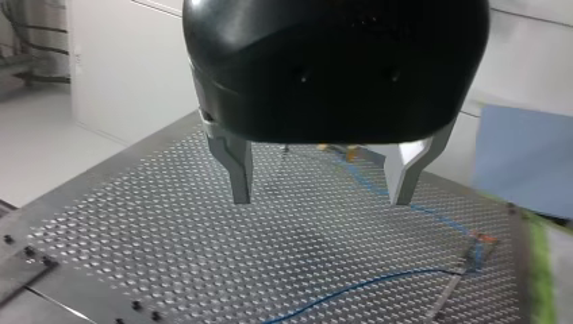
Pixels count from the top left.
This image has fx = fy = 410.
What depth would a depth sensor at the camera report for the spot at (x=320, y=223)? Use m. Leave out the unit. 0.75
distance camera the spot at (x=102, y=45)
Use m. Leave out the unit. 1.79
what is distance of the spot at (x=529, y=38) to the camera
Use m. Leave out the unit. 1.38
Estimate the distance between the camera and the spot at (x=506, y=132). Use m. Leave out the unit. 1.21
